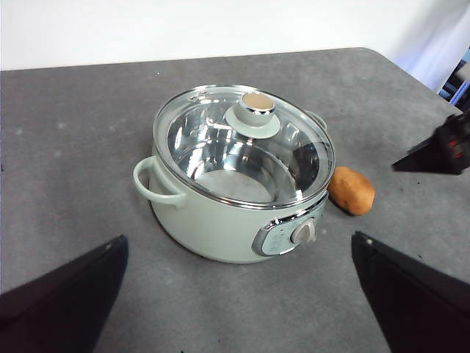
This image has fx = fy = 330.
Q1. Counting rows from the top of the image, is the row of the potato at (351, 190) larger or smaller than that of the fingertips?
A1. The row number is smaller for the potato at (351, 190).

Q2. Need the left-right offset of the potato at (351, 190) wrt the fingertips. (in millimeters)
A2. The arm's lateral step to align the jaws with the potato at (351, 190) is 181 mm to the right.

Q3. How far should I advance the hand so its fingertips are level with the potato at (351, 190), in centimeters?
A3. In the gripper's forward direction, the gap from the tips to the potato at (351, 190) measures 38.7 cm.

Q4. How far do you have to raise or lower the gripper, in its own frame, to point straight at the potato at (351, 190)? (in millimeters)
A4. The gripper's vertical error to the potato at (351, 190), expressed in its own frame, is 140 mm down.

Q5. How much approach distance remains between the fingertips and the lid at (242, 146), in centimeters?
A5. Looking down the gripper's axis, the fingertips are behind the lid at (242, 146) by 41.0 cm.

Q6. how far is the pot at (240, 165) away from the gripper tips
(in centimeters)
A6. The separation between the fingertips and the pot at (240, 165) measures 43.5 cm.

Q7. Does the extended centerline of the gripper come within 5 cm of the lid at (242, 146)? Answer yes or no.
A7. No.

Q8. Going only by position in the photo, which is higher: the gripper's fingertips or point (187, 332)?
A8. In the photo, the gripper's fingertips appear higher than point (187, 332).

